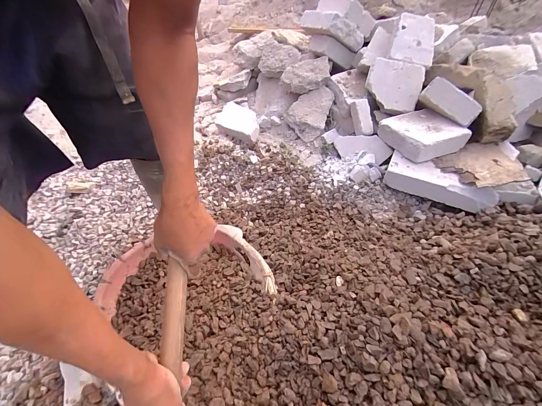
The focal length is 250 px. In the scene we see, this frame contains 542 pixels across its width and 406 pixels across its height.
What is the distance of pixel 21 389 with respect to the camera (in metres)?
0.625

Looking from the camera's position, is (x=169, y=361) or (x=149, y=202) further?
(x=149, y=202)

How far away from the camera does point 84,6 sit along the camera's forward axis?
40.4 centimetres

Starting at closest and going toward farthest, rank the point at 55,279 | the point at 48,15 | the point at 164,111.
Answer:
1. the point at 55,279
2. the point at 164,111
3. the point at 48,15

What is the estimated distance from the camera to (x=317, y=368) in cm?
48.6

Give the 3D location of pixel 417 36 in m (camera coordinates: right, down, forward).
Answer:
(0.560, -0.637, 0.972)

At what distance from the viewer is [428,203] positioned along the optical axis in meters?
0.875

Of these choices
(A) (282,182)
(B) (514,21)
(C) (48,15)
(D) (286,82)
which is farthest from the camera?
(B) (514,21)

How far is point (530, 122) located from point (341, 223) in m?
0.948

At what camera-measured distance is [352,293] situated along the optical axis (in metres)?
0.557

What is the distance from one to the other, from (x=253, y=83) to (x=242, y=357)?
49.55 inches

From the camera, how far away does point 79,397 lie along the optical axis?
0.541 meters

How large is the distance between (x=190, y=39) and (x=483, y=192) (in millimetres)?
886

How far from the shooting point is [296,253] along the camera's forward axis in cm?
70.9

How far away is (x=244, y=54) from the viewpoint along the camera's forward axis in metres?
1.293

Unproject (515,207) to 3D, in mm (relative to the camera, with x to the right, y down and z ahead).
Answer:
(757, 14, 788)

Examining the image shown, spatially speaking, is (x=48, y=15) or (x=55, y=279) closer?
(x=55, y=279)

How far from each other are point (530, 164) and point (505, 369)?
2.634 ft

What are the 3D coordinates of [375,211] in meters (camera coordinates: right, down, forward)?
(0.366, 0.031, 0.889)

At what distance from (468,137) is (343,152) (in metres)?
0.407

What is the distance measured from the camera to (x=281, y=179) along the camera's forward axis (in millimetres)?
1003

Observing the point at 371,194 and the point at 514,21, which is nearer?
the point at 371,194

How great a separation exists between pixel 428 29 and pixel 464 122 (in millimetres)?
417
